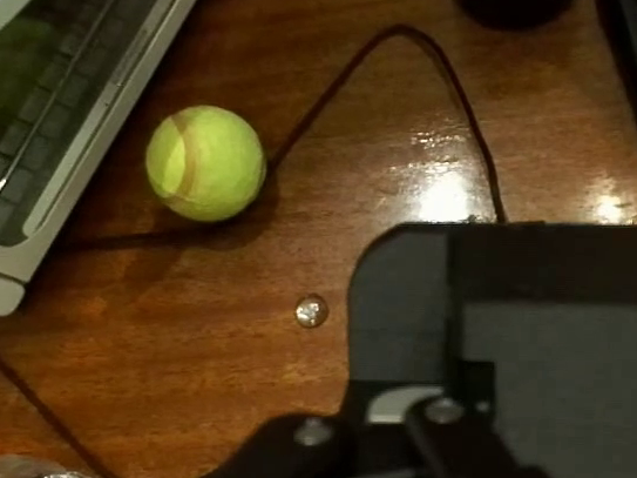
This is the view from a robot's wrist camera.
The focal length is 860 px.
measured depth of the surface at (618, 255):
0.150 meters
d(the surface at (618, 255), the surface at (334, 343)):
0.339 meters
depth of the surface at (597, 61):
0.487 meters
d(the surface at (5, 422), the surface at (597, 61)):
0.399 meters
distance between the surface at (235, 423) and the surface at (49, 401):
0.111 meters
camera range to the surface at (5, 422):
0.517 meters
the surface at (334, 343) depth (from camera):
0.481 meters
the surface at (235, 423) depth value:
0.484 meters
